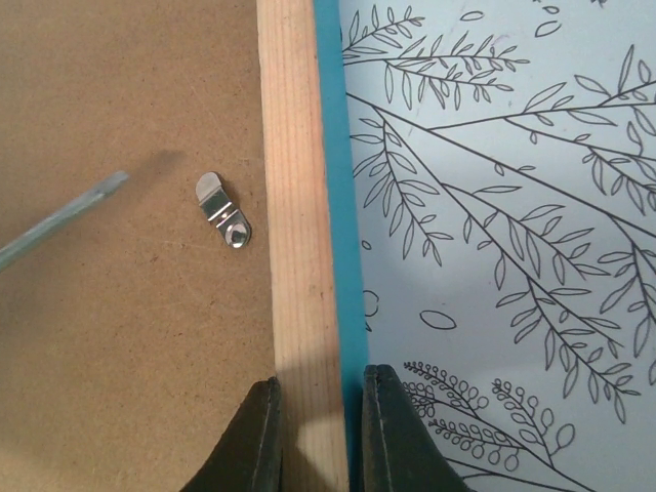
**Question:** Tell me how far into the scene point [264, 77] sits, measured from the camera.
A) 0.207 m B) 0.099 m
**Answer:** B)

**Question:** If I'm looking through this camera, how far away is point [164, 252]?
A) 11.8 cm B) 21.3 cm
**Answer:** A)

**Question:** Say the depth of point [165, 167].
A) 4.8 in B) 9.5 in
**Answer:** A)

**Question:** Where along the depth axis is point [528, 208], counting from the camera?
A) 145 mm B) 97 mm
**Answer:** B)

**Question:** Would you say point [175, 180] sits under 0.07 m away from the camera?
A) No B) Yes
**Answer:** A)

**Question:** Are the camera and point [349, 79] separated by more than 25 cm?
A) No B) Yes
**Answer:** A)

